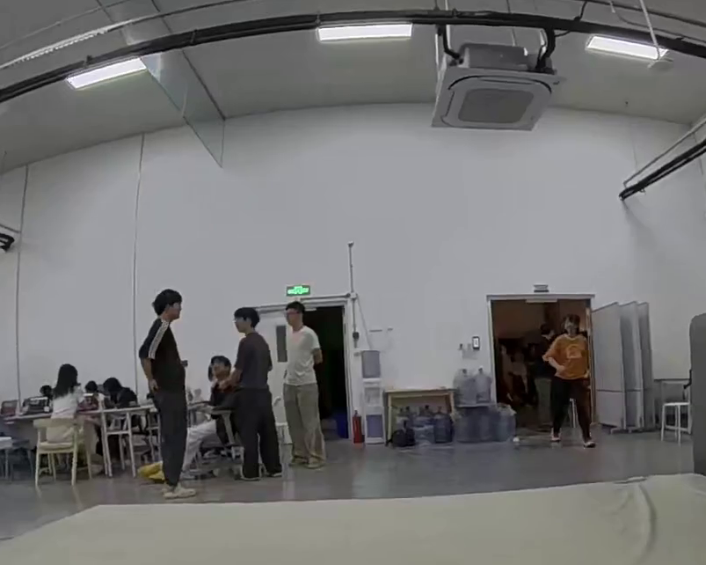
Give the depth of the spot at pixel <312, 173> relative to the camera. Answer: 789.3 cm
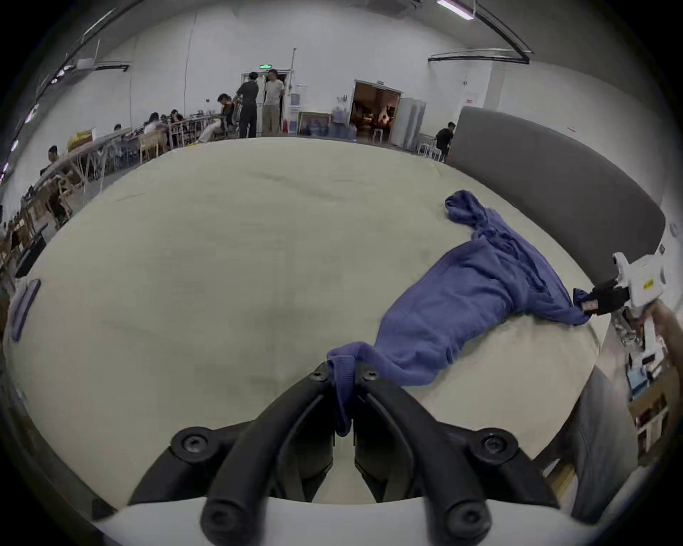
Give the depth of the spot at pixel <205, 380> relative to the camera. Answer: 11.8 cm
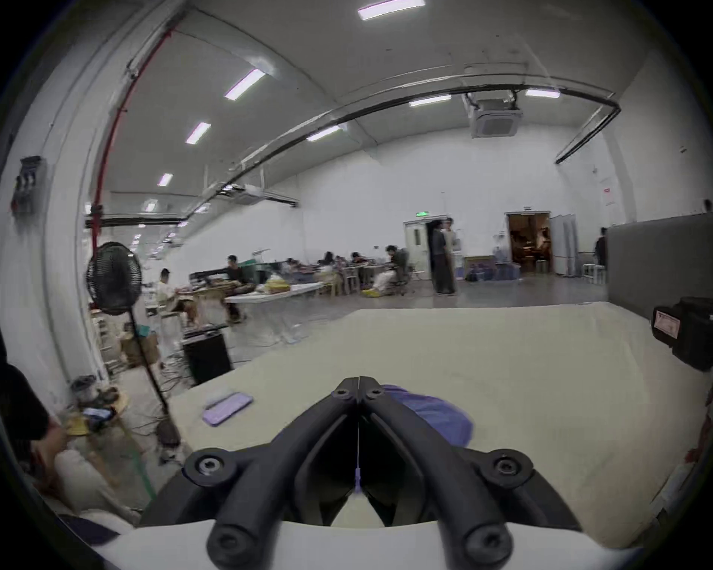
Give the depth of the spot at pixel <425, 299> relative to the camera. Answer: 430.9 cm
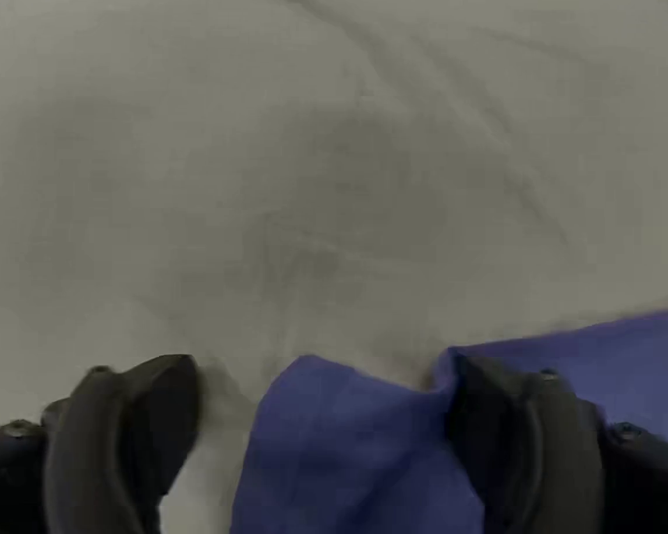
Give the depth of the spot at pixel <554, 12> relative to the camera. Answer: 19.9 cm
